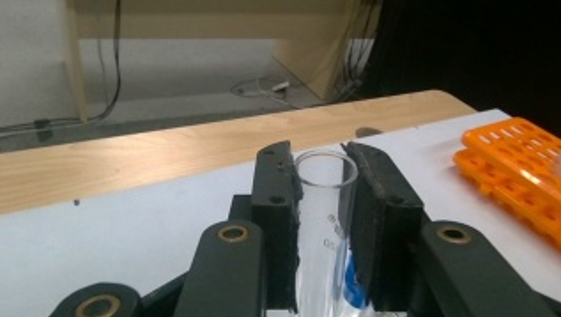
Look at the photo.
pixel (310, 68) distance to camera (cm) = 206
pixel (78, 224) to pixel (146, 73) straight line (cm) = 179
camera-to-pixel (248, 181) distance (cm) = 35
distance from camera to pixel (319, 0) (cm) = 168
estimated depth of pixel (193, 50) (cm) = 227
